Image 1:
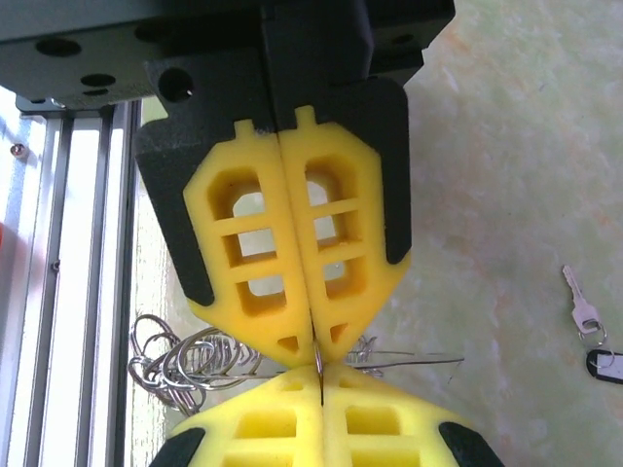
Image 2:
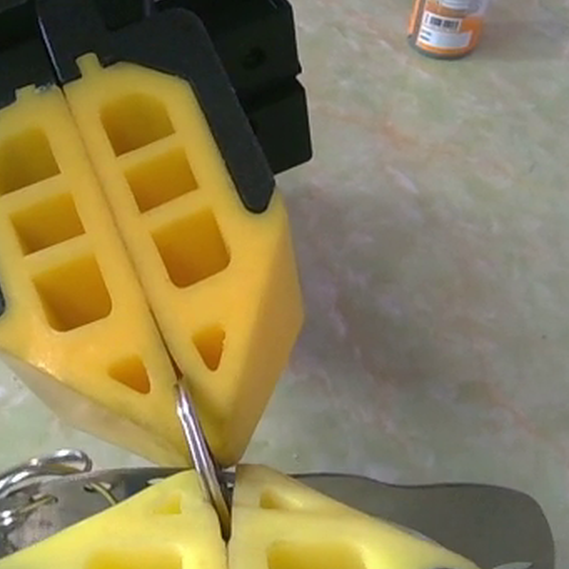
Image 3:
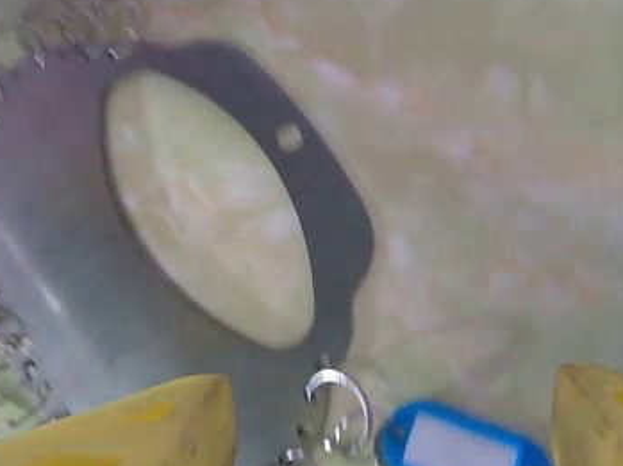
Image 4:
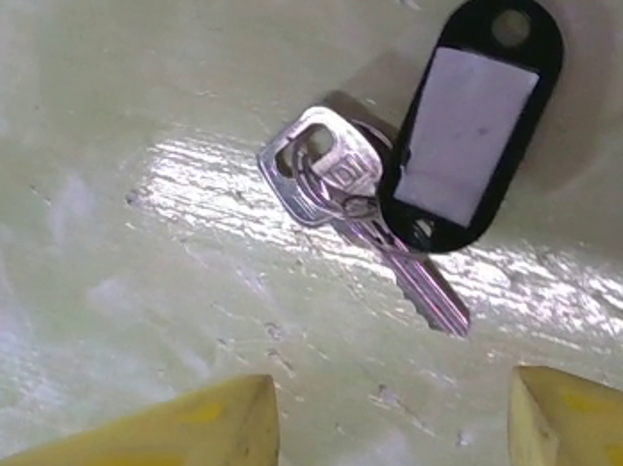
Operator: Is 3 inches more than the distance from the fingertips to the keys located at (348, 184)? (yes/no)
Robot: yes
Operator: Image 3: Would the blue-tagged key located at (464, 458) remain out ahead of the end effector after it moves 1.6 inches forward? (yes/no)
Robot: yes
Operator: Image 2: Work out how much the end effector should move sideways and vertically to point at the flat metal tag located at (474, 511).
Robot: 4.4 inches right and 5.9 inches down.
